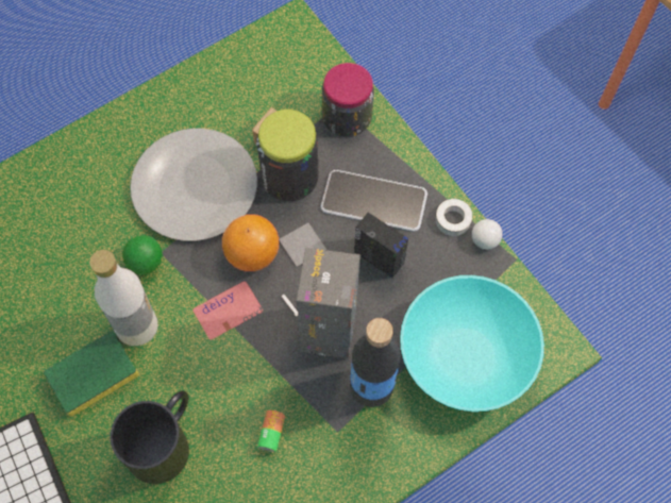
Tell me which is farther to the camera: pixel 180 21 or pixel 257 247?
pixel 180 21

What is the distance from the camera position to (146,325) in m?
1.34

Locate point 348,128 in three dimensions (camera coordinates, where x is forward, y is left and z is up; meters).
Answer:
(1.491, -0.019, 0.186)

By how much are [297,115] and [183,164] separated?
218 mm

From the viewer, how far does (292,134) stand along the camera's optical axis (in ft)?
4.50

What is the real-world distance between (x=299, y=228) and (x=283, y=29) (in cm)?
36.1

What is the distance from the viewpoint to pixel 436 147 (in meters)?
2.38

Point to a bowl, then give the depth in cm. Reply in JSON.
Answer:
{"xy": [472, 342], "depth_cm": 138.2}

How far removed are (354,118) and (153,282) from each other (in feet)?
1.25

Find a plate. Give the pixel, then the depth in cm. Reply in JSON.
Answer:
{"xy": [194, 184], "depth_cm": 148.1}

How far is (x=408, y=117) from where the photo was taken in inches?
95.15

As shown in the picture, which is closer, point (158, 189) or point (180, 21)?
point (158, 189)

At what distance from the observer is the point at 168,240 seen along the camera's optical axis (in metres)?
1.45

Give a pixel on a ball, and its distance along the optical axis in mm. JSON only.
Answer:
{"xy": [486, 234], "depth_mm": 1410}

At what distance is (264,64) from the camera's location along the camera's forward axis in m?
1.57

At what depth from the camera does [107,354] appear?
1.35m

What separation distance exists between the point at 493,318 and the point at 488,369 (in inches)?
2.85

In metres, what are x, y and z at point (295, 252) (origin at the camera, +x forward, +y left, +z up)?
(1.436, 0.059, -0.002)

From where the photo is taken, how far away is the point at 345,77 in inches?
57.22

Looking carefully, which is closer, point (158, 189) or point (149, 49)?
point (158, 189)
